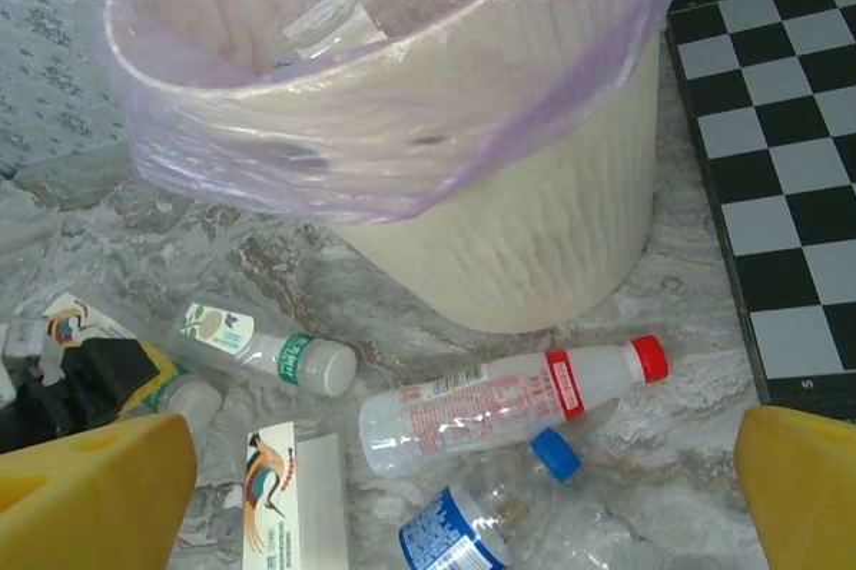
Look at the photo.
If the picture were mirrored top-to-bottom, would the blue-labelled bottle seen at (455,532) then sit nearer the top edge than the red-capped bottle seen at (487,406)? -> Yes.
If you crop this photo a little at a time from the top edge, which of the red-capped bottle seen at (487,406) or the blue-labelled bottle seen at (455,532) gets cut off first? -> The red-capped bottle.
Because of the checkerboard seen at (816,156), which side of the frame is the safe lane, left or right? -> Left.
